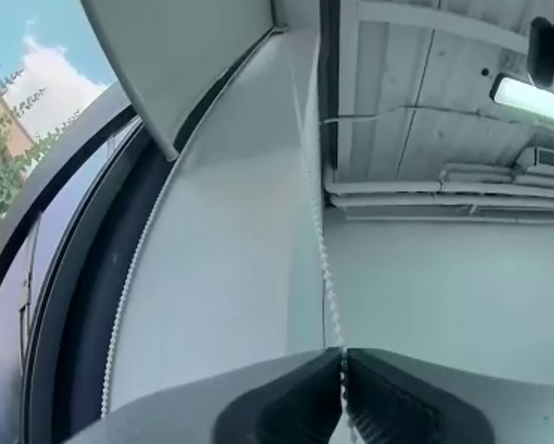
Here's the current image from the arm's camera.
true distance pixel (x=391, y=65) to pixel (x=235, y=229) = 59.5 inches
pixel (x=391, y=65) vs pixel (x=248, y=94) nearer camera = pixel (x=248, y=94)
lens-to-pixel (x=235, y=229) distance = 11.7 inches
pixel (x=466, y=214) vs pixel (x=185, y=319) nearer camera = pixel (x=185, y=319)
measured depth of pixel (x=357, y=112) = 58.3 inches
